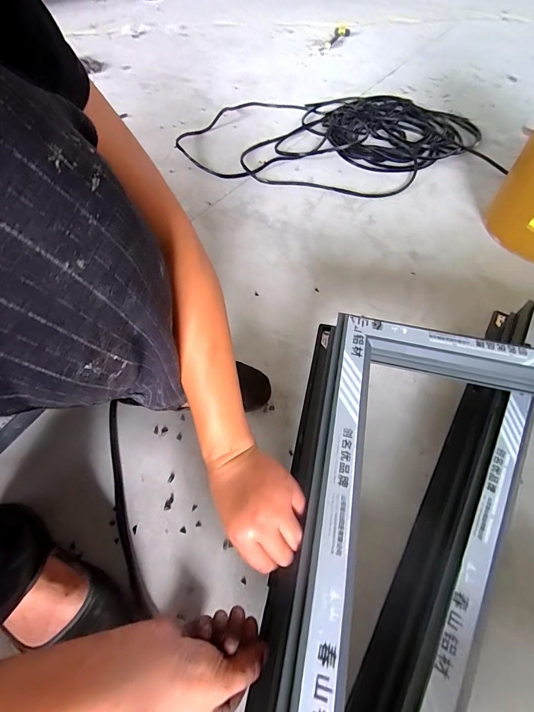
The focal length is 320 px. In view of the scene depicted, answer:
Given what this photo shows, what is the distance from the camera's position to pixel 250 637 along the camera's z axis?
32.1 cm

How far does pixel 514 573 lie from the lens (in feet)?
1.377

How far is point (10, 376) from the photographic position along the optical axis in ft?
0.479

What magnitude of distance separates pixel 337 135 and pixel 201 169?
43.8 centimetres

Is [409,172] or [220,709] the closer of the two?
[220,709]

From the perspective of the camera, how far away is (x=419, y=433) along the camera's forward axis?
52.3 cm

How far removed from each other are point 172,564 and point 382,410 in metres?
0.380

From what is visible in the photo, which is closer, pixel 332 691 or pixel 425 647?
pixel 332 691

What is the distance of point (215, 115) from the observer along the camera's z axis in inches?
44.13

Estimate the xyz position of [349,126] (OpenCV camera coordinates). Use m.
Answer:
(0.263, -0.738, 0.998)

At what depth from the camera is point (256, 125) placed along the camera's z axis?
106.8 centimetres

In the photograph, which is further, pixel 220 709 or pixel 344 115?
pixel 344 115

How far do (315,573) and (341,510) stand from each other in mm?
56

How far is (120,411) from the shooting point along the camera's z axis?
1.752 feet

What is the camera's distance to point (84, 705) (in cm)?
23.6

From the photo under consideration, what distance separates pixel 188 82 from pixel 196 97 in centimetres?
15.3

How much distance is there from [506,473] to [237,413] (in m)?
0.343

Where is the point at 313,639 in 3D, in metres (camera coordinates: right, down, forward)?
(0.037, 0.225, 0.273)

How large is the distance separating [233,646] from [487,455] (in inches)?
14.33

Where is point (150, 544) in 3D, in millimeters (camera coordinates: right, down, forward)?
(-155, 247, 444)

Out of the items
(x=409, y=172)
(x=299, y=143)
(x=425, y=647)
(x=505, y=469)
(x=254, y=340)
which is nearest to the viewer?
(x=425, y=647)

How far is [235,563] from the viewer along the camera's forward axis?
17.10 inches

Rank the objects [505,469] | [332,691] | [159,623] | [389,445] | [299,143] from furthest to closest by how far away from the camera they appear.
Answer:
[299,143], [389,445], [505,469], [159,623], [332,691]
